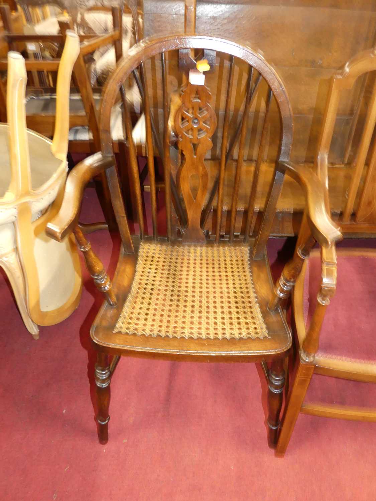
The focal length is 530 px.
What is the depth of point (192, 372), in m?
1.75
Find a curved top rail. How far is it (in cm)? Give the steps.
Pixel: (193, 43)
Edge pixels: (112, 74), (282, 82)
Span in the image = √((282 - 112)² + (82 - 74)²) = 170 px
True span ≈ 41.9 cm
Depth = focal length × true span / span in the image = 530 × 41.9 / 170 = 130.6 cm
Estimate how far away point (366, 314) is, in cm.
132.9
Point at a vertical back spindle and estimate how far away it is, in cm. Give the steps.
Pixel: (166, 144)
Edge pixels: (163, 52), (169, 240)
Span in the image = √((169 - 163)² + (240 - 52)²) = 188 px
True span ≈ 52.1 cm
Depth = focal length × true span / span in the image = 530 × 52.1 / 188 = 146.9 cm
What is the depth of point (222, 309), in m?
1.36
